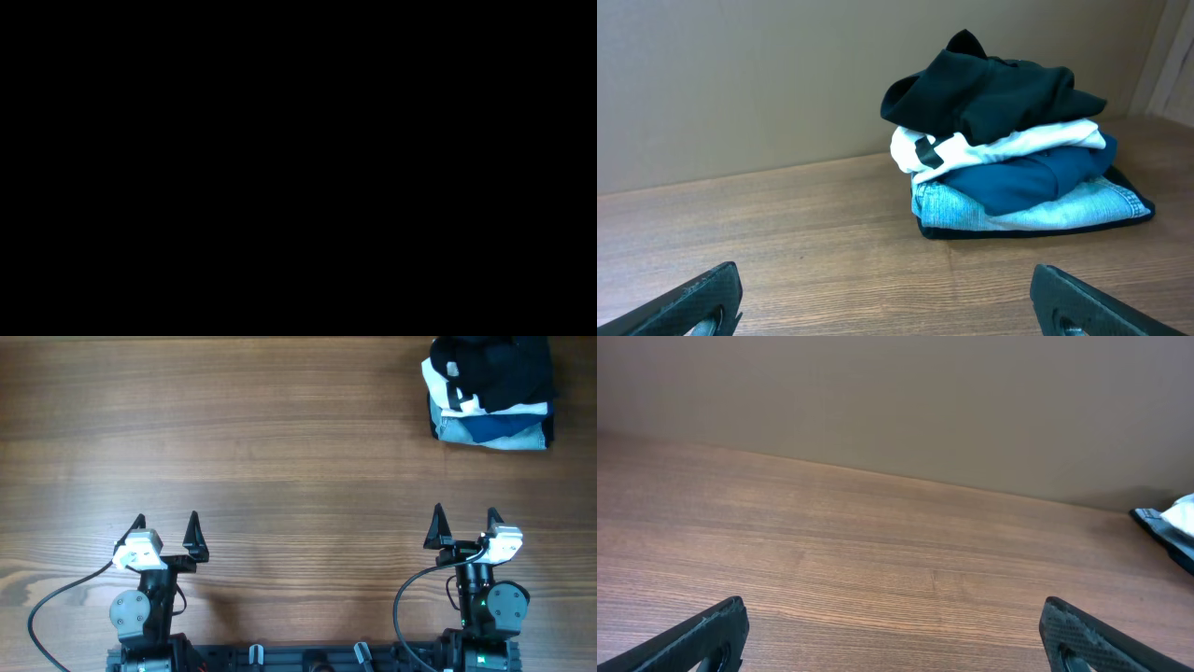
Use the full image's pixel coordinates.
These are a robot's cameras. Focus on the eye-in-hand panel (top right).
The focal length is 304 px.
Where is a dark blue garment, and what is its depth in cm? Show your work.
Location: (1035, 177)
Endpoints: (1021, 156), (1033, 205)
Span in the image = sqrt((1033 - 1021)^2 + (205 - 156)^2) = 50 px
True span ≈ 5.6 cm
Distance from the camera = focal length * true span / span in the image = 304 * 5.6 / 50 = 34.0 cm
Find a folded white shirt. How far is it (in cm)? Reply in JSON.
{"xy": [998, 145], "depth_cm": 33.6}
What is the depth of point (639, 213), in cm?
54.8
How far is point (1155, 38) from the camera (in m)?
0.549
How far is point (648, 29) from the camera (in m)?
0.491
